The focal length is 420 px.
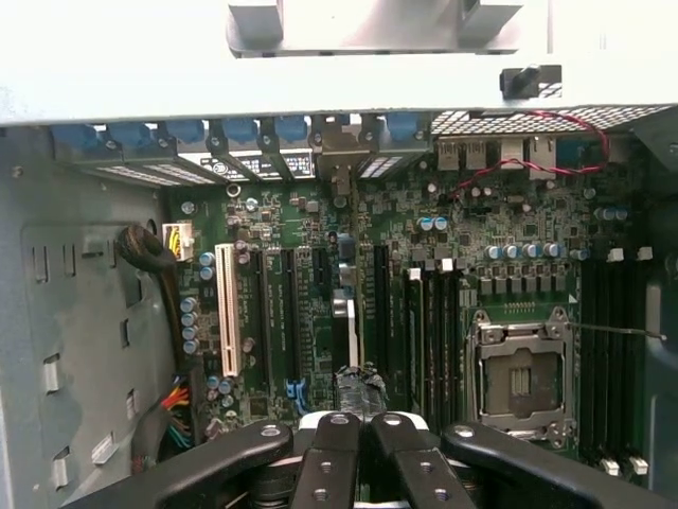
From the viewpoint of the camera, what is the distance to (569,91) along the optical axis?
0.421ft

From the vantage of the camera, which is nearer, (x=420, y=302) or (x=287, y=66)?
(x=287, y=66)

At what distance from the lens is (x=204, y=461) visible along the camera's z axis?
8.7cm

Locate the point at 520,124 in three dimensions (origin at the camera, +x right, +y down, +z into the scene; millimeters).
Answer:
(98, -72, 222)

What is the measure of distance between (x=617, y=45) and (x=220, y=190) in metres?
0.297

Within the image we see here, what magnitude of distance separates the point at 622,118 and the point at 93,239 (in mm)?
272

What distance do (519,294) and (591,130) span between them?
111 millimetres

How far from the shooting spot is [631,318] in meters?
0.289

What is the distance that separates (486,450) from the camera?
9.4cm

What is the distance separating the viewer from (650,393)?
29.0 centimetres

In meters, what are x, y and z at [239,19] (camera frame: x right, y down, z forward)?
(-0.060, -0.147, 0.254)

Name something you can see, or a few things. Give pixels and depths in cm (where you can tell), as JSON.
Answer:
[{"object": "CPU socket", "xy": [520, 375], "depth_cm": 28.8}, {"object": "computer case", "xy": [75, 319], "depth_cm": 17.7}, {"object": "motherboard", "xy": [424, 286], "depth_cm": 27.8}, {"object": "dark card", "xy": [354, 338]}]

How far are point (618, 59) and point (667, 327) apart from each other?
0.230m

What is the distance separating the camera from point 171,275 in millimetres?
267

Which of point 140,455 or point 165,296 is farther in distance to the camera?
point 165,296

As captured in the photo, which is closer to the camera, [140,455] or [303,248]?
[140,455]

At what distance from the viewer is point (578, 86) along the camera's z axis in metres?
0.128

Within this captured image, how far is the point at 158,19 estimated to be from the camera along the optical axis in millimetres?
278
